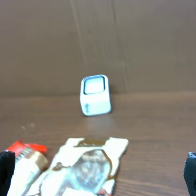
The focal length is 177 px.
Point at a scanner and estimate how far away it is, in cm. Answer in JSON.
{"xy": [95, 95], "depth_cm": 54.3}
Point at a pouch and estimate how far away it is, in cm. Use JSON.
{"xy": [88, 162], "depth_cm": 34.1}
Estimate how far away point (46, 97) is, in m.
0.786
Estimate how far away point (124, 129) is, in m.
0.459
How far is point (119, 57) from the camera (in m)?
0.625
